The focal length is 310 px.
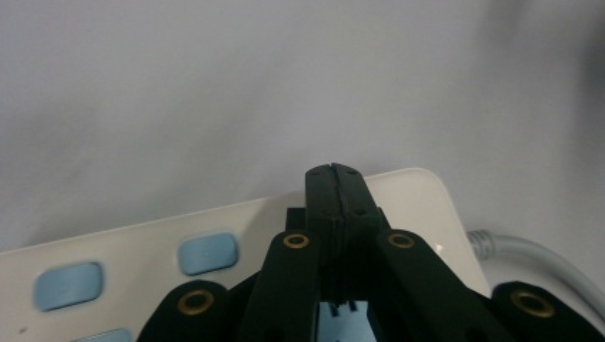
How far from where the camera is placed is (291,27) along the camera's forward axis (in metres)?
0.185

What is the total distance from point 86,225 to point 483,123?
0.204m

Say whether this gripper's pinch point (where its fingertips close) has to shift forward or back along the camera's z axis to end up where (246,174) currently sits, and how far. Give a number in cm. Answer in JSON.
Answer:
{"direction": "forward", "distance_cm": 3.4}

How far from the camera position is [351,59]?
180 millimetres

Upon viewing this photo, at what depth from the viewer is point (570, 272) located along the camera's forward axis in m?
0.134

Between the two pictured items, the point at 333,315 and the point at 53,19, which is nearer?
the point at 333,315

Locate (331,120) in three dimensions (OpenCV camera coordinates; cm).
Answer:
(1.5, -2.7, 16.3)

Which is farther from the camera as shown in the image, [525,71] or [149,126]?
[525,71]

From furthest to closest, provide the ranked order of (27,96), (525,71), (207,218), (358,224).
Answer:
(525,71), (27,96), (207,218), (358,224)

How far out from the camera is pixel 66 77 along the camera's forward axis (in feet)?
0.514

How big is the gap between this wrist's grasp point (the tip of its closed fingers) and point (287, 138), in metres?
0.052

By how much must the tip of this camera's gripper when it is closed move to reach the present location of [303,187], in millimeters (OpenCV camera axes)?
(-9, 0, 34)

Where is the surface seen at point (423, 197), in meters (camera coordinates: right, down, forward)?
(0.046, 0.010, 0.119)

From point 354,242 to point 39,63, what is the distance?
184 mm

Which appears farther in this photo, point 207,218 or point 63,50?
point 63,50

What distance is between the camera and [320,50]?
180mm

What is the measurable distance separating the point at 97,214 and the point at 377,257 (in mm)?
123

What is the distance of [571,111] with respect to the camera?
7.18 inches

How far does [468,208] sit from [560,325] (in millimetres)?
109

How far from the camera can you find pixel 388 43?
18.8 centimetres

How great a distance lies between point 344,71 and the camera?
0.578ft

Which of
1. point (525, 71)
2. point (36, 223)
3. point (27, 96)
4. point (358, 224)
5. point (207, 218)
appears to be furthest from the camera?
point (525, 71)

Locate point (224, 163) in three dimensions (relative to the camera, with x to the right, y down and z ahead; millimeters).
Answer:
(-37, -4, 148)

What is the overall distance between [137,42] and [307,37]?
95 mm

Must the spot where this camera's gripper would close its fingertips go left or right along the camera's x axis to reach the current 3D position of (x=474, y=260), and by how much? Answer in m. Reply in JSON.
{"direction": "right", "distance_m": 0.053}

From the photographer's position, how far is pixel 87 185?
0.451ft

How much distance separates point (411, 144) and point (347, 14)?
94mm
